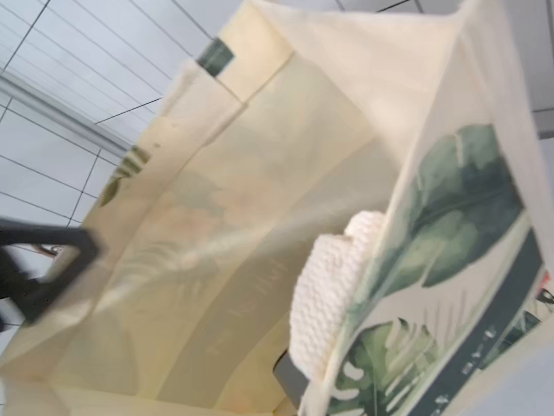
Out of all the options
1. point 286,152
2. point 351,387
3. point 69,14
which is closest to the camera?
point 351,387

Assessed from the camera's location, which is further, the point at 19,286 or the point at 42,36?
the point at 42,36

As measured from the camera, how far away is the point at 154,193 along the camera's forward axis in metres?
0.220

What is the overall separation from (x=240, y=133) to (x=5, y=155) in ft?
2.345

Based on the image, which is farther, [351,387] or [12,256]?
[12,256]

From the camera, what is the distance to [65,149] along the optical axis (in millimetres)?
786

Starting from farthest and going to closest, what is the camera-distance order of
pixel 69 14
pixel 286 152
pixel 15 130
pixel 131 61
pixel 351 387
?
pixel 15 130, pixel 131 61, pixel 69 14, pixel 286 152, pixel 351 387

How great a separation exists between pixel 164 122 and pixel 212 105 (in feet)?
0.093

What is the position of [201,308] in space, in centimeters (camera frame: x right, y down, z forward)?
(-5.0, 6.4, 23.7)

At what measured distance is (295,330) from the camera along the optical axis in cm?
9.3

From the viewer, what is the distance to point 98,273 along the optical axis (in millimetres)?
211

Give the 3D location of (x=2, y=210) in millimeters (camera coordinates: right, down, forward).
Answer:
(-516, 9, 714)

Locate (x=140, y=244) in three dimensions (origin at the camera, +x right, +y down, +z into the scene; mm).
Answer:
(-84, 22, 225)

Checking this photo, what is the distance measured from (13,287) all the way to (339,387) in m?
0.209

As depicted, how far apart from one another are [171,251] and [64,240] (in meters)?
0.058

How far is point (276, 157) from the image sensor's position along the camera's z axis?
0.205m

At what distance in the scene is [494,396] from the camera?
0.231 meters

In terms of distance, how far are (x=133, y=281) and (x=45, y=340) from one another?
0.056 meters

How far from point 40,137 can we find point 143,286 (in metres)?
0.678

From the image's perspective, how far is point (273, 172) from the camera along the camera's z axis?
21.2 cm

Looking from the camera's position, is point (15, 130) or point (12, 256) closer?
point (12, 256)

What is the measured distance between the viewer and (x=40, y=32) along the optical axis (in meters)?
0.522

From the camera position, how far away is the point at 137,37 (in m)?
0.441
